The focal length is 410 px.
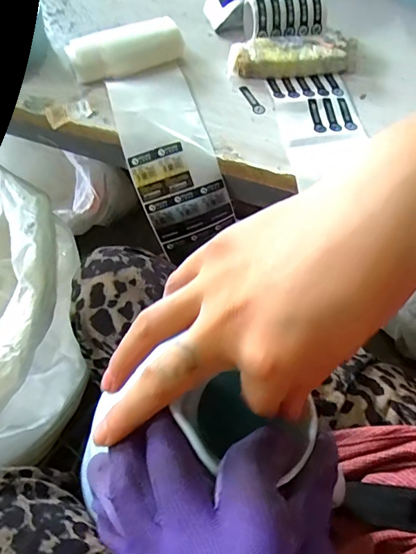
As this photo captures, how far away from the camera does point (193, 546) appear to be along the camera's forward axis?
0.559 feet

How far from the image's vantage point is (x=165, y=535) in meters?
0.181

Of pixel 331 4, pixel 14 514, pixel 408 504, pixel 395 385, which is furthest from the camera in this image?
pixel 331 4

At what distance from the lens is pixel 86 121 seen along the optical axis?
1.616 ft

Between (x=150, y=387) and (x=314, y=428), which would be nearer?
(x=150, y=387)

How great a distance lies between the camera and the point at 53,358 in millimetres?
502

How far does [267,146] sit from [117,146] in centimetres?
17.6

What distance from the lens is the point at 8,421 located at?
450 mm

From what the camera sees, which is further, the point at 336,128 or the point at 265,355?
the point at 336,128

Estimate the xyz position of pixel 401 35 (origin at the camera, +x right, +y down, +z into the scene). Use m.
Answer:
(0.281, -0.351, 0.599)

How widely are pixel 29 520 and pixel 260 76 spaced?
54.0 cm

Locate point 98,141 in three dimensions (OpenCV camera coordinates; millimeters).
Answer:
(-131, -161, 492)

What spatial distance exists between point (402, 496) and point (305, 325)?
24.1 cm

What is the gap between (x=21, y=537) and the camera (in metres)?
0.332

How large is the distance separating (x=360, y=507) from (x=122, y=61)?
1.770 feet

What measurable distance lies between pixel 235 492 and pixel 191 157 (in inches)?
14.78

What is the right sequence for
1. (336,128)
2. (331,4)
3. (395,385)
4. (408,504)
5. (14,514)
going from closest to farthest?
(408,504)
(14,514)
(395,385)
(336,128)
(331,4)

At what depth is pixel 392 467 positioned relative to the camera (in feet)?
1.163

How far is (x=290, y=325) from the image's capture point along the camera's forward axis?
160 mm

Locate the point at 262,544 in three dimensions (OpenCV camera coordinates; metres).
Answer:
(0.021, 0.105, 0.163)

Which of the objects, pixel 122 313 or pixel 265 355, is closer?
pixel 265 355

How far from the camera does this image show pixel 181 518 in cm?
17.7

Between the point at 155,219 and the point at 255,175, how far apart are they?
0.130 m
